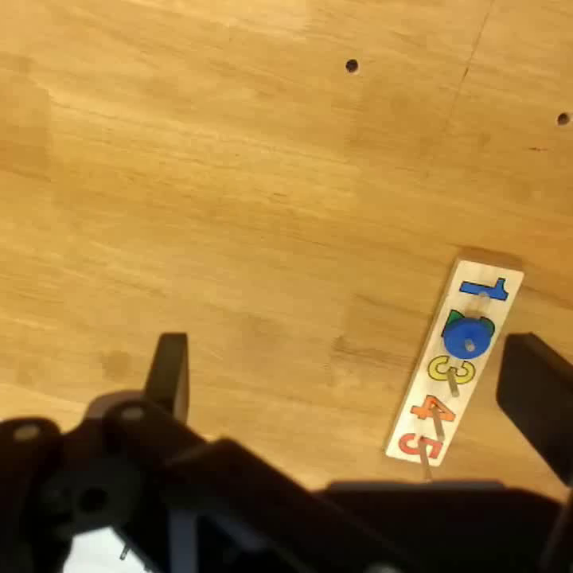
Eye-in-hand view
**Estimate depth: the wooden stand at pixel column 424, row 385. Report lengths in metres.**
0.537 metres.

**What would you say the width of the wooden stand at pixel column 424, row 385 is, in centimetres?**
5.7 centimetres.

